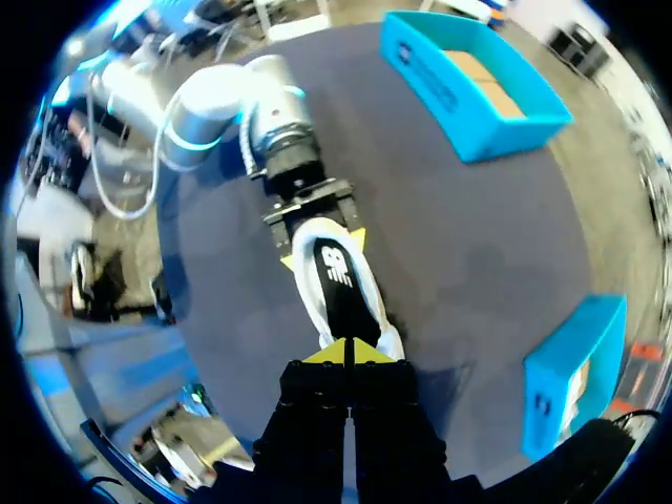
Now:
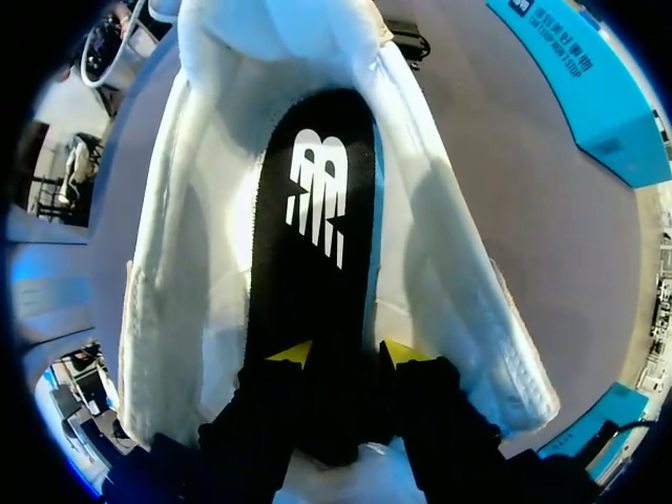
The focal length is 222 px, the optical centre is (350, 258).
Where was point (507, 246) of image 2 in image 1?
[418, 252]
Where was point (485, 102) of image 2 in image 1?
[392, 180]
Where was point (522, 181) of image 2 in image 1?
[420, 216]
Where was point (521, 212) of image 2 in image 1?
[422, 233]
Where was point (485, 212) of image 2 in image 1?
[402, 242]
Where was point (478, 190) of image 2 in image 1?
[396, 234]
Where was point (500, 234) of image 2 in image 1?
[412, 248]
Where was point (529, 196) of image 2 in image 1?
[426, 222]
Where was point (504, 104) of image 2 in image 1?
[403, 173]
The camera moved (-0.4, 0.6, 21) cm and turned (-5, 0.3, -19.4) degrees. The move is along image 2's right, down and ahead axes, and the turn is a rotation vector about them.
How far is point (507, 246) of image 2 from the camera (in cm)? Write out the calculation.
In image 1: (418, 252)
Lens distortion: too large to triangulate
Depth ≈ 12.9 cm
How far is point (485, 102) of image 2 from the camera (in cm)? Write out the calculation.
In image 1: (392, 180)
Lens distortion: too large to triangulate
Depth ≈ 12.8 cm
